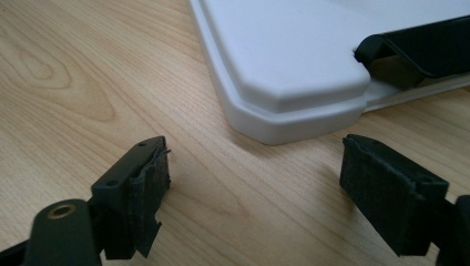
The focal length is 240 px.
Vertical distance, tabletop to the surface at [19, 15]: 0mm
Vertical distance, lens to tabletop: 106mm
